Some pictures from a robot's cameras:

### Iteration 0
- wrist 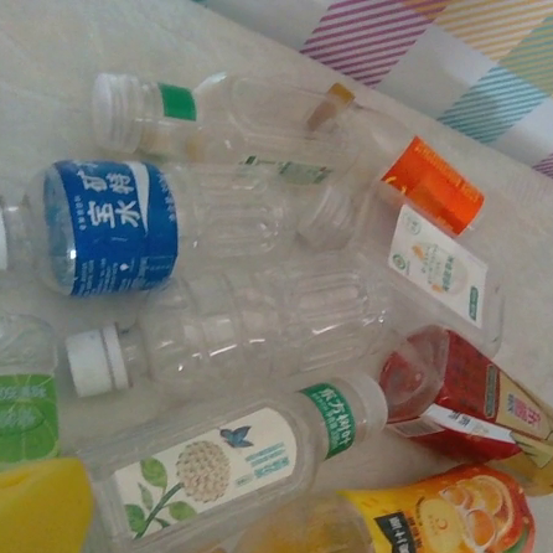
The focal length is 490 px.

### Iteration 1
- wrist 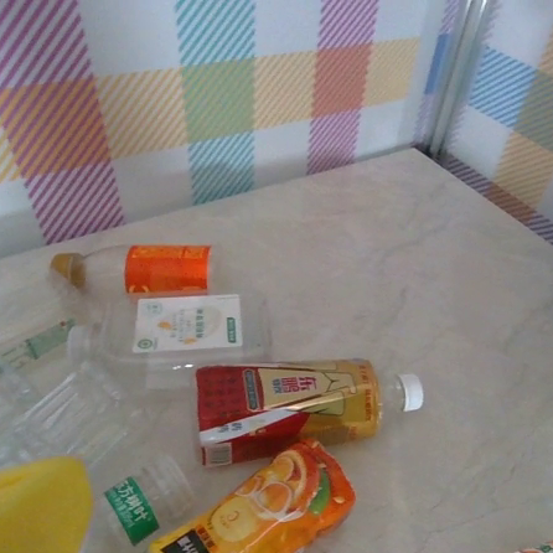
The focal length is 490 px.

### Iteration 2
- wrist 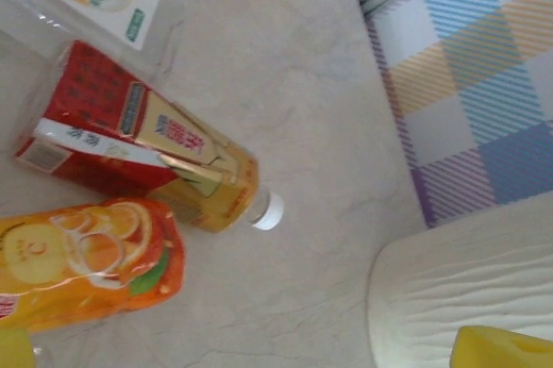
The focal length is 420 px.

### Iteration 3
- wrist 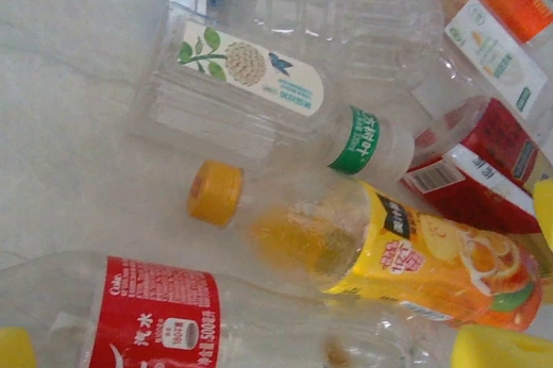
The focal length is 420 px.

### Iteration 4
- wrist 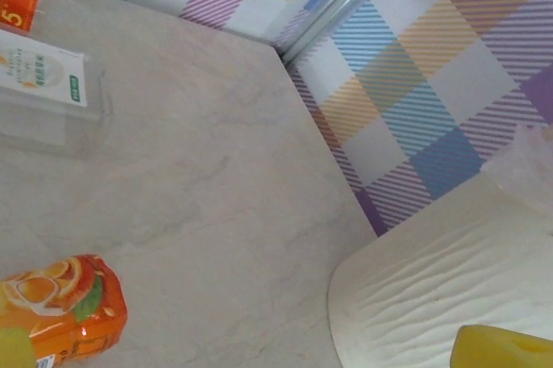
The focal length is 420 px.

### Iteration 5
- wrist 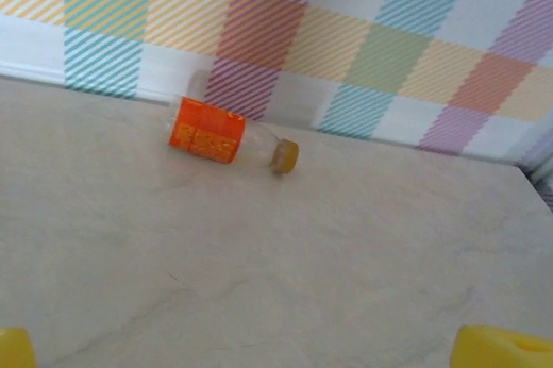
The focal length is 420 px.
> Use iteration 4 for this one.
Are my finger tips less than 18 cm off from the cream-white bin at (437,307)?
no
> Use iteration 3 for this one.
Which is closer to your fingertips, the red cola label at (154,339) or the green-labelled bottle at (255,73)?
The hand is nearer to either the red cola label at (154,339) or the green-labelled bottle at (255,73), and that one is the red cola label.
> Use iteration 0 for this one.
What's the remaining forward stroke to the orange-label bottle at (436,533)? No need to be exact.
The forward distance from the fingertips along the tool axis to the orange-label bottle at (436,533) is 10 cm.
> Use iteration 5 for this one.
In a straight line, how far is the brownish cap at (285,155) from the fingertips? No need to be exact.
Straight-line range from the fingertips to the brownish cap at (285,155): 41 cm.
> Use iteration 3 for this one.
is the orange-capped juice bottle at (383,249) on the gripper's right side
yes
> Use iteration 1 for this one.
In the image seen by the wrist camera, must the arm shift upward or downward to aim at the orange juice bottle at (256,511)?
For the jaws to point directly at the orange juice bottle at (256,511), the camera frame direction is down.
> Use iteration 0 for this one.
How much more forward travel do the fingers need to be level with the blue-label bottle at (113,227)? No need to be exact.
Along where the gripper points, the separation between its tips and the blue-label bottle at (113,227) is 14 cm.
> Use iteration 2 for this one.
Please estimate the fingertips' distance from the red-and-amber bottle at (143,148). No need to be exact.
The distance from the fingertips to the red-and-amber bottle at (143,148) is 15 cm.
